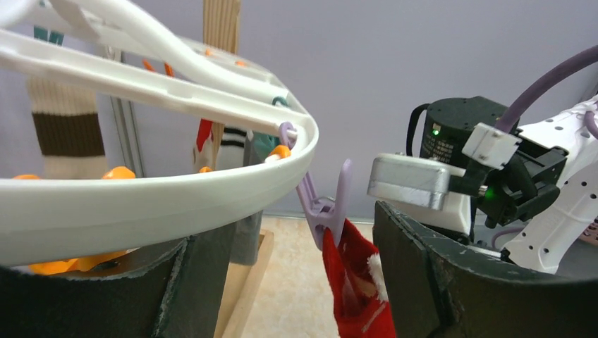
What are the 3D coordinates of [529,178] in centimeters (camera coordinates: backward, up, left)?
(-25.7, -0.8, -19.3)

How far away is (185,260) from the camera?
88 mm

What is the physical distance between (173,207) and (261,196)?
1.36 inches

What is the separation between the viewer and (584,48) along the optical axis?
2.059ft

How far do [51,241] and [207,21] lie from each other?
0.405 meters

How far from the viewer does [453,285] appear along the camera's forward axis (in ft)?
0.228

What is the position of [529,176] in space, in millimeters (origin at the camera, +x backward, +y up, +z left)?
(-257, -6, -192)

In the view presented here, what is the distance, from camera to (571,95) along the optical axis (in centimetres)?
68.0

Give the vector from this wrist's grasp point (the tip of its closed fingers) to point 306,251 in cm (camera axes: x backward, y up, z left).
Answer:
(-51.3, -16.1, -0.5)

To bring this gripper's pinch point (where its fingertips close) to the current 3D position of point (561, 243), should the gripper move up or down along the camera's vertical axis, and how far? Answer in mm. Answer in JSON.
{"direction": "down", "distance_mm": 90}

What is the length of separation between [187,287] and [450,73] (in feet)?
2.309

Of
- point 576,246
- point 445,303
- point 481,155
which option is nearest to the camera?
point 445,303

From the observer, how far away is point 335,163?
761 millimetres

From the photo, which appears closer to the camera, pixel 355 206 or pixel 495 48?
pixel 495 48

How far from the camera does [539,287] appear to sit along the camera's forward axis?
0.044 meters

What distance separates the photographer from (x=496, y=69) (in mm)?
647

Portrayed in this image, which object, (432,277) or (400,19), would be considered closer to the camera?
(432,277)

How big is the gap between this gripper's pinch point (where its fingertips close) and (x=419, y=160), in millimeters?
71

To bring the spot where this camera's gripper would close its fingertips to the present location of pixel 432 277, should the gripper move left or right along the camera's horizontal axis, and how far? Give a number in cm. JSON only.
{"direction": "right", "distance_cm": 3.4}

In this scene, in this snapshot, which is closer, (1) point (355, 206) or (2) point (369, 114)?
(2) point (369, 114)

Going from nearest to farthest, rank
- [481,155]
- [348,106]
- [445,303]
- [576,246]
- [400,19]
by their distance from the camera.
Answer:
[445,303], [481,155], [400,19], [348,106], [576,246]

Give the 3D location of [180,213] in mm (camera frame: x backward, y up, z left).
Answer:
(-91, -13, 37)

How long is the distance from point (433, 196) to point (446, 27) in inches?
22.67

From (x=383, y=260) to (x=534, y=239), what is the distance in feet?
1.548

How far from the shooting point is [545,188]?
266 mm

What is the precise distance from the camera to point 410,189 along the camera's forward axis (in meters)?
0.164

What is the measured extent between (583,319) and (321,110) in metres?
0.665
